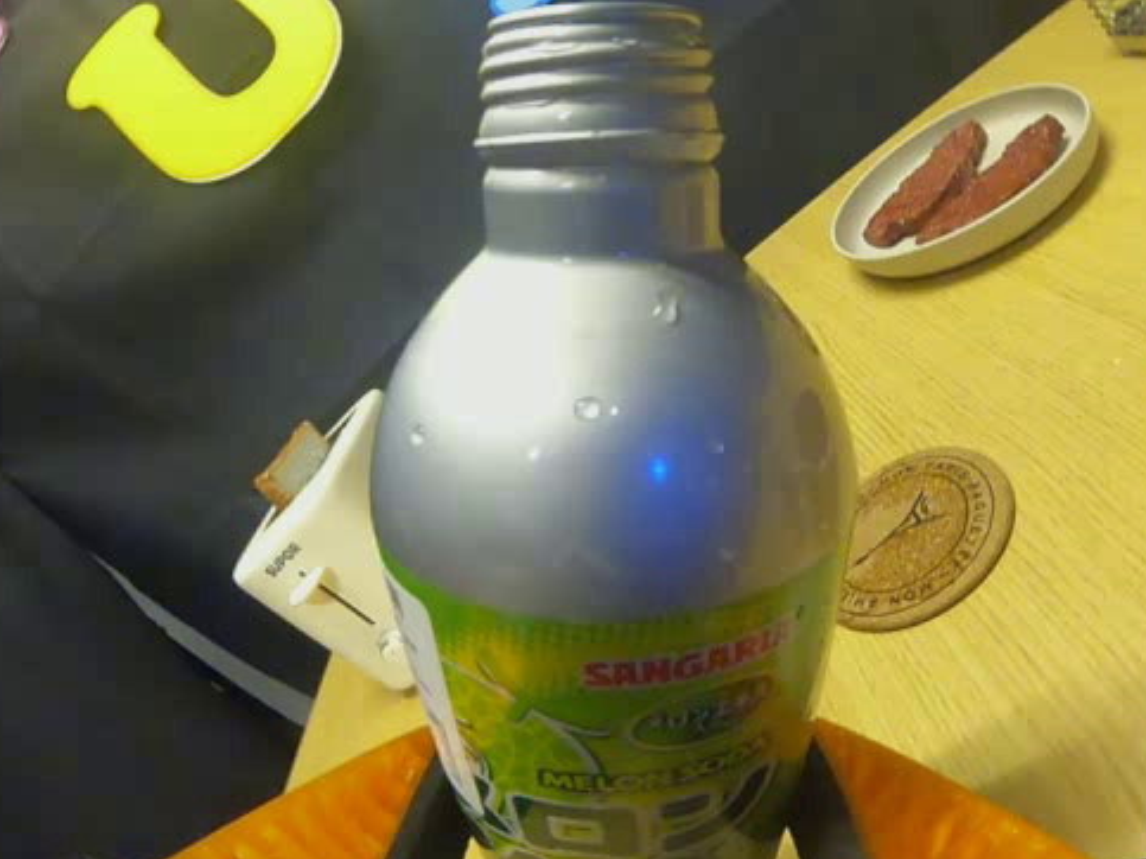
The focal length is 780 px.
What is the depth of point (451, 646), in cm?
8.8
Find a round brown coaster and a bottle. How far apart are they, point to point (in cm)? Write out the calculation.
Round brown coaster: at (931, 511), depth ~ 31.3 cm
Bottle: at (615, 447), depth ~ 7.7 cm
Offset in the image plane ~ 13.4 cm
Depth offset = 31.3 - 7.7 = 23.6 cm
Straight-line distance = sqrt(offset in the image plane**2 + depth offset**2) = sqrt(13.4**2 + 23.6**2) = 27.1 cm
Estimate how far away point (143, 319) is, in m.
0.740
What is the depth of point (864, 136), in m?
0.782
